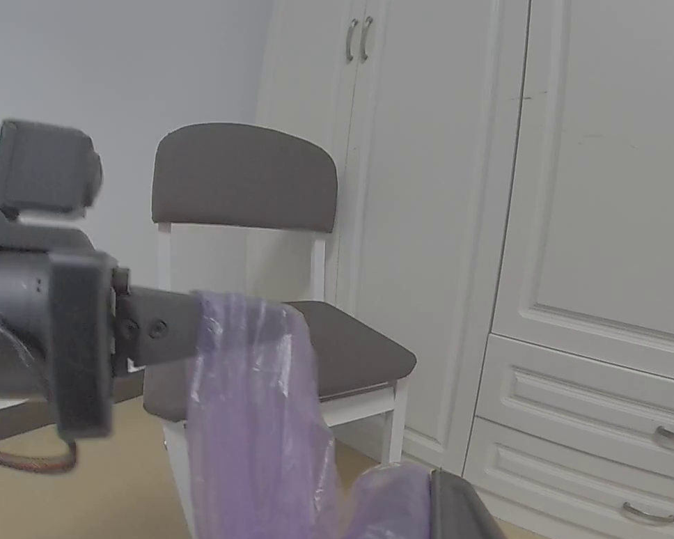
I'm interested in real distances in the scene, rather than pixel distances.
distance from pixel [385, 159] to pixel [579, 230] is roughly 43.2 centimeters
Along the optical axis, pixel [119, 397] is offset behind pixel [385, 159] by 35.2 centimeters.
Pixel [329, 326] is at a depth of 65.5 centimeters.
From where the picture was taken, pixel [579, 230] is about 50.9 centimeters away.
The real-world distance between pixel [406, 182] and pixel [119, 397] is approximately 113.9 centimeters.
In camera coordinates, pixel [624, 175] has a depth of 44.9 centimeters.
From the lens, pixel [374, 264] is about 81.8 centimeters away.
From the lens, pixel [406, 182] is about 74.0 centimeters away.
